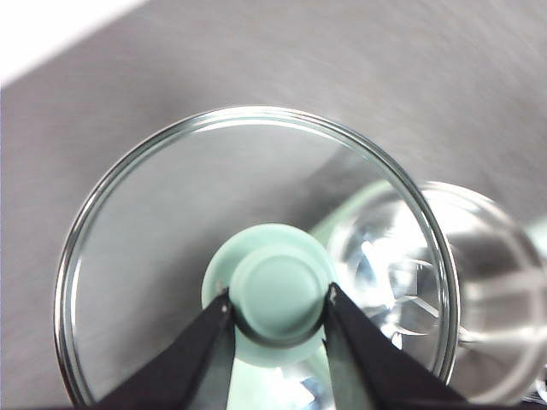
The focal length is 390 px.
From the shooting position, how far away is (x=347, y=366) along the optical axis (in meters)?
0.093

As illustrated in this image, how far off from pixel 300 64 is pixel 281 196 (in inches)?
6.99

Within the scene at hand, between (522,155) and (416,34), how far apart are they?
19.7cm

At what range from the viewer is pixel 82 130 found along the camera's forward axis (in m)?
0.445

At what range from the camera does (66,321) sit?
146 mm

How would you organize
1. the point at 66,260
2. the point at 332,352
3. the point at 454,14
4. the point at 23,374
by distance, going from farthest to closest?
the point at 454,14 → the point at 23,374 → the point at 66,260 → the point at 332,352

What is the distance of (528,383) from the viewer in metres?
0.249

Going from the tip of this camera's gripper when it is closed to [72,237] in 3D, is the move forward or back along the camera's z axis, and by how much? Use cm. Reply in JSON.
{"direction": "forward", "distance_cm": 2.7}

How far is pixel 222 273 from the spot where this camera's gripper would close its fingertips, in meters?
0.021

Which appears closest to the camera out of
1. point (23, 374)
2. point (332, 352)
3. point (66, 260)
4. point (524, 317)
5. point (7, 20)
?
point (332, 352)

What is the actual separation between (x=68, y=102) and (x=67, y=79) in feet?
0.104

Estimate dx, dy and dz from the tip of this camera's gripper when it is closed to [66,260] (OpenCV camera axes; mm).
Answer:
(-82, -8, 25)

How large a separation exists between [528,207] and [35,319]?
0.527m

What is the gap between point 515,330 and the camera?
27.2cm

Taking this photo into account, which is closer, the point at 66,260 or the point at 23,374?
the point at 66,260

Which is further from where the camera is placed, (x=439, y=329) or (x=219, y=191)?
(x=219, y=191)

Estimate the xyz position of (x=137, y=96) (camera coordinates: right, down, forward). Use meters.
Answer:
(-0.169, -0.128, 0.461)

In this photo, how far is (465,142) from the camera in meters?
0.451

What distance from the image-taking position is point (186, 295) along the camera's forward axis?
0.394 meters

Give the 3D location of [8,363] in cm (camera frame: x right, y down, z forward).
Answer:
(-26.0, 15.1, 37.0)

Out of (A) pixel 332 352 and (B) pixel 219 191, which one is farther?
(B) pixel 219 191

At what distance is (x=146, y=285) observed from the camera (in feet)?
1.290

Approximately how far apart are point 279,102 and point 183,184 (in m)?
0.152

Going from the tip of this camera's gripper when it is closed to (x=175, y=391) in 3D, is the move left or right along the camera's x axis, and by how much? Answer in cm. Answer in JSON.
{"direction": "left", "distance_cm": 2.0}

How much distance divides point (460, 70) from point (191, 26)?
34.0cm

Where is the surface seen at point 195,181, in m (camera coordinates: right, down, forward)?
(-0.090, -0.025, 0.411)

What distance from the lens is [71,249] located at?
15.0 centimetres
